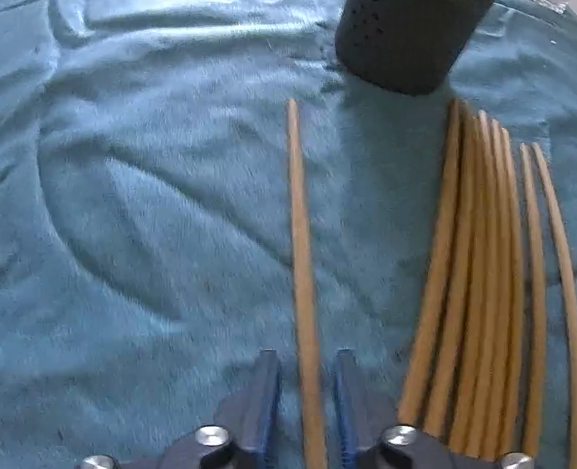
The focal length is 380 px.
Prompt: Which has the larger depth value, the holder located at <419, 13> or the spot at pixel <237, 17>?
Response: The spot at pixel <237, 17>.

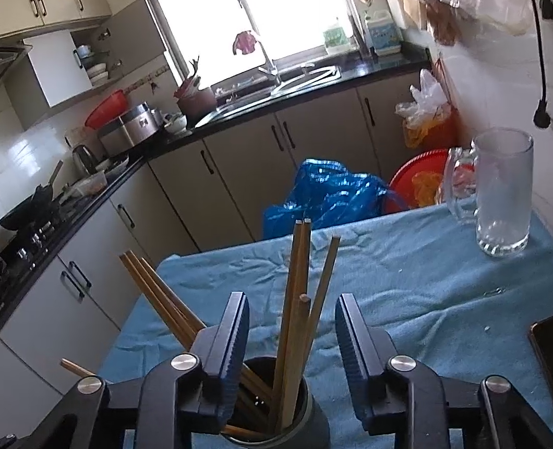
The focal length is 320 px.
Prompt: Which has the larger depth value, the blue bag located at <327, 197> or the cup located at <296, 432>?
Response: The blue bag.

